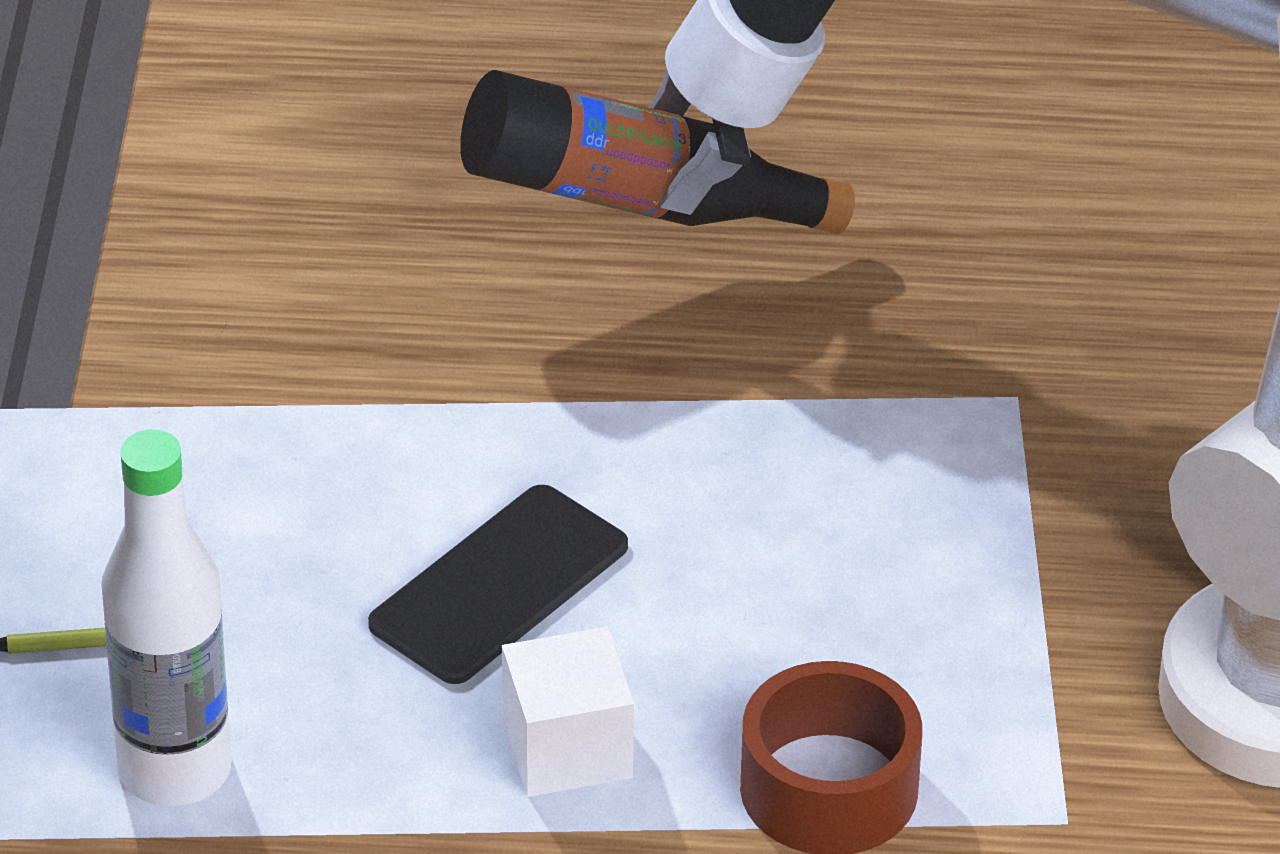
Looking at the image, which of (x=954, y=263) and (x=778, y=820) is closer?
(x=778, y=820)

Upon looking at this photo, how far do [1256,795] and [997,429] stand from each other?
0.300 metres

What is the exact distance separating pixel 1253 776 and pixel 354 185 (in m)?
0.681

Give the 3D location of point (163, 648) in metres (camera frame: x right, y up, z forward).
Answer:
(-0.241, -0.112, 2.631)

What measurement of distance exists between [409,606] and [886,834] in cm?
29.9

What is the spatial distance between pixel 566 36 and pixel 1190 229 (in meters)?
0.406

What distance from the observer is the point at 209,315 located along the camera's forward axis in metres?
2.986

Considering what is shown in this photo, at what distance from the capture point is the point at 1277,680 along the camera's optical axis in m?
2.714

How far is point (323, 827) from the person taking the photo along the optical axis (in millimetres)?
2705

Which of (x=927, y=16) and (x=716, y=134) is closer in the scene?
(x=716, y=134)

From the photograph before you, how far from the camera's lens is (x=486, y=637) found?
279.3 cm

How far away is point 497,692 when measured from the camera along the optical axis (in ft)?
9.106

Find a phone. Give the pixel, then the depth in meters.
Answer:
(497, 583), 2.822 meters

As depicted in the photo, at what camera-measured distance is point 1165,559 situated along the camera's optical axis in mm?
2853

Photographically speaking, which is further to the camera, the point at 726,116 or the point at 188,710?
the point at 726,116

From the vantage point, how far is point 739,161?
2.875m

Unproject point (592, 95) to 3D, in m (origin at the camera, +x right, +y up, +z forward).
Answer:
(-0.027, 0.186, 2.920)

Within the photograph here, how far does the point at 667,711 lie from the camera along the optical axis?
2767 millimetres

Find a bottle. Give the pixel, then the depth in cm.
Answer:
(626, 157), 291.0 cm
